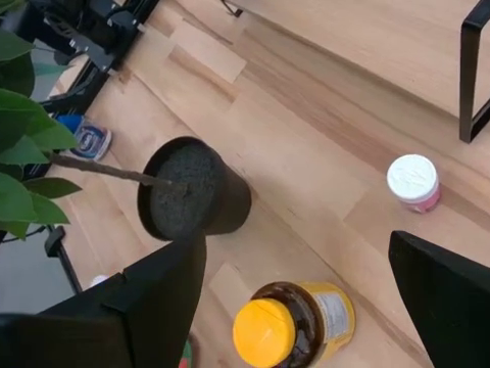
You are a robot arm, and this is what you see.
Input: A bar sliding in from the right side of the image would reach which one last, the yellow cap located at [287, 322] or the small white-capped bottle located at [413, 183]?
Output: the yellow cap
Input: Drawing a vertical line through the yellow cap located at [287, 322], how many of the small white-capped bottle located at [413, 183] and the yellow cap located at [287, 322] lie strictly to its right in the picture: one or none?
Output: one
